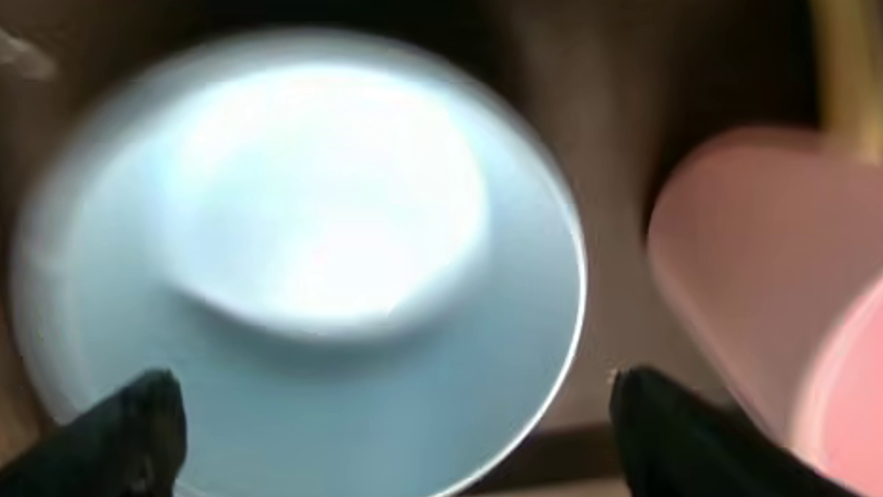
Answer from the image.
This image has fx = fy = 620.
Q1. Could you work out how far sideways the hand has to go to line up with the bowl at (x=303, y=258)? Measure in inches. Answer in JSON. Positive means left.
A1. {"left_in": 1.0}

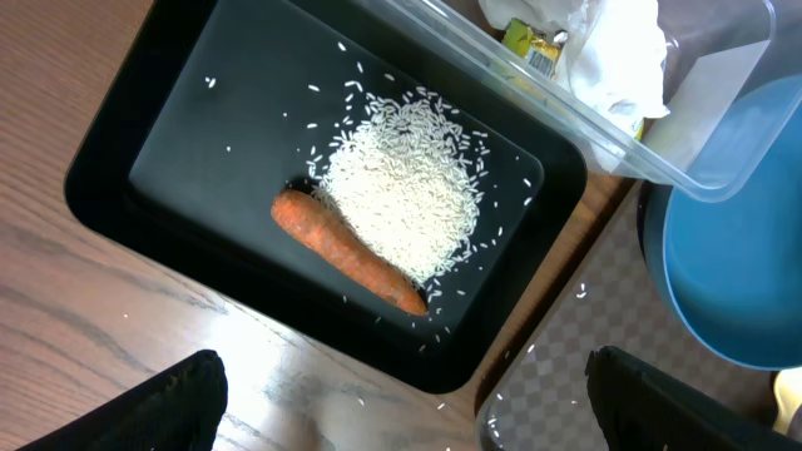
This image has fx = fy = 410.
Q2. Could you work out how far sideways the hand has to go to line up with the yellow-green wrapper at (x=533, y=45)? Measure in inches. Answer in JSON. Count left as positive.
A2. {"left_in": -3.2}

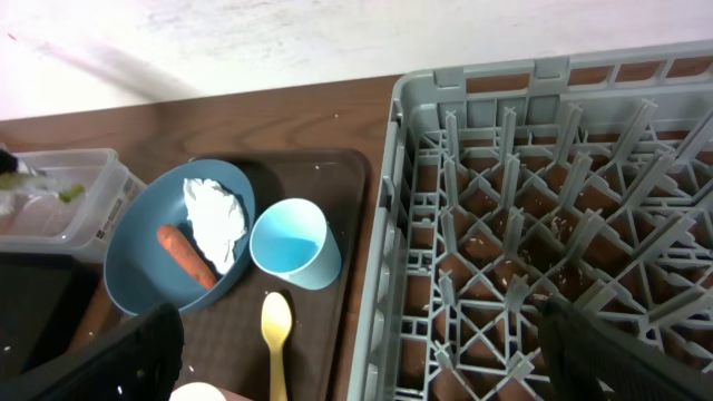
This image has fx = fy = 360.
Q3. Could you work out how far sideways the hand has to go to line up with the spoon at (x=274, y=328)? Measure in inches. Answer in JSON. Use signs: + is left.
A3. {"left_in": 3.2}

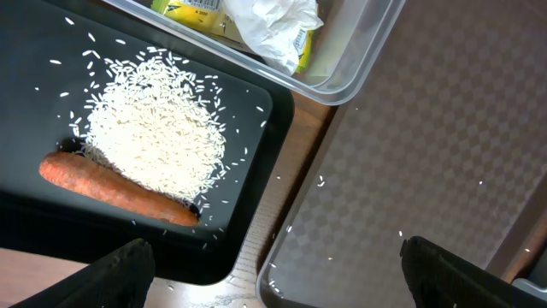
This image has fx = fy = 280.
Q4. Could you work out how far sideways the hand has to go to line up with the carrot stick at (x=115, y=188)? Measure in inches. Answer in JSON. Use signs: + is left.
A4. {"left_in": 5.1}

